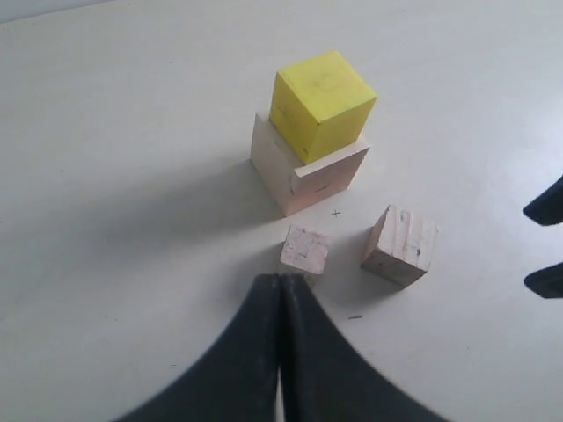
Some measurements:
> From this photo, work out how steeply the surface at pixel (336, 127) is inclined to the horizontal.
90 degrees
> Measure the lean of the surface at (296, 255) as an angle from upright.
89 degrees
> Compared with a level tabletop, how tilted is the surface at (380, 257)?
89 degrees
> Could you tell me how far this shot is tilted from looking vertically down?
28 degrees
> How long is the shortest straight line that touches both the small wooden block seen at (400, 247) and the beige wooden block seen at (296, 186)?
4.7 cm
